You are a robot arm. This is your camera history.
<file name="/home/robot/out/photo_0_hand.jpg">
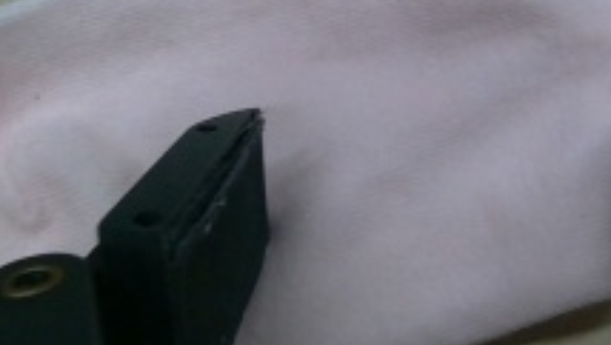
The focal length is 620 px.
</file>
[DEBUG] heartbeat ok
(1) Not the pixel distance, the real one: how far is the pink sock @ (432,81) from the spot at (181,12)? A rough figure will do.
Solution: 5 centimetres
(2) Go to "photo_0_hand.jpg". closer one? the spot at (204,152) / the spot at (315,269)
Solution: the spot at (204,152)
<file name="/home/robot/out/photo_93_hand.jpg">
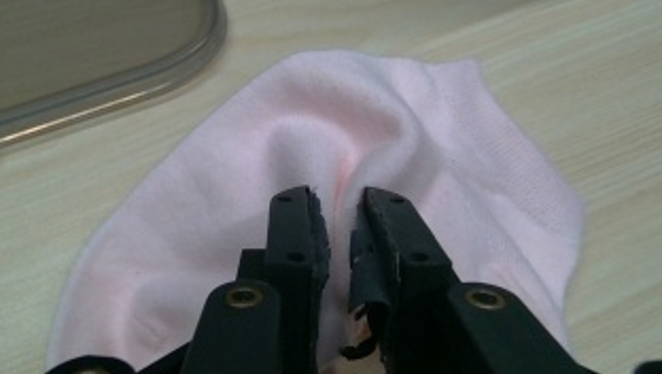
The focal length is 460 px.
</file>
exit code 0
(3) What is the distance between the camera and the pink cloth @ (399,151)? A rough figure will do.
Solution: 12 centimetres
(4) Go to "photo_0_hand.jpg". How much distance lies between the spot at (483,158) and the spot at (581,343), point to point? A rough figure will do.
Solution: 4 centimetres
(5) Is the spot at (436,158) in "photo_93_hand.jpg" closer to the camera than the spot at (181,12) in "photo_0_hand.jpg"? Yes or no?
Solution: no
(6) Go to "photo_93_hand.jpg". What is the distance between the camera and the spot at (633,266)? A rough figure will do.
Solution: 15 centimetres
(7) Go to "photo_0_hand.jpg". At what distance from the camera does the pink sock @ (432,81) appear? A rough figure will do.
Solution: 11 centimetres
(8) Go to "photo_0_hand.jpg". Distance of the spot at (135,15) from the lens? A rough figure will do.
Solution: 12 centimetres
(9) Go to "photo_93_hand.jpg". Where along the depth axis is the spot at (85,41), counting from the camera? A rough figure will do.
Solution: 18 centimetres
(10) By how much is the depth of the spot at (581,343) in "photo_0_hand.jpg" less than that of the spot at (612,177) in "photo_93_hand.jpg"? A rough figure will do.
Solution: 7 centimetres
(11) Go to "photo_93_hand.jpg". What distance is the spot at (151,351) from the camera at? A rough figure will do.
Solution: 10 centimetres
